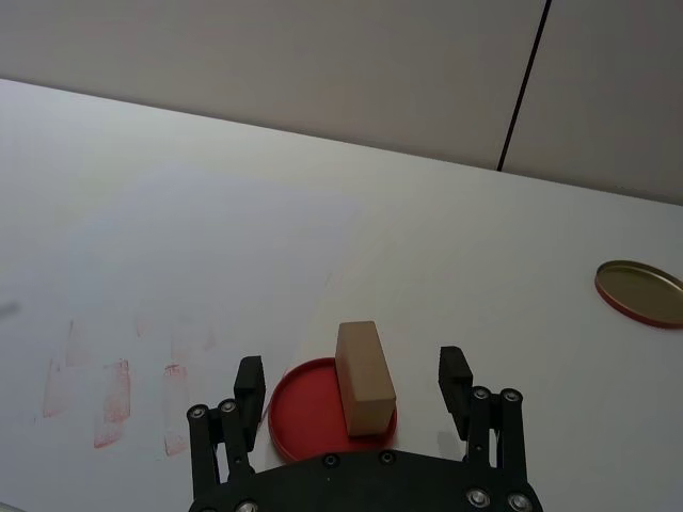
1. If you measured straight from the spot at (122, 155) to the spot at (529, 243) with a ruler, what would you get, in centimetres? Reply in plain English.
The vector from the spot at (122, 155) to the spot at (529, 243) has a length of 39.9 cm.
2. If you measured straight from the spot at (507, 312) to the spot at (403, 440) with a ruler, what would you get, in centimetres? Reply in plain English.
The vector from the spot at (507, 312) to the spot at (403, 440) has a length of 12.5 cm.
3. If you measured straight from the spot at (93, 112) to the spot at (224, 250) with a ruler, what would you get, in centimetres? Reply in plain English.
The vector from the spot at (93, 112) to the spot at (224, 250) has a length of 34.3 cm.
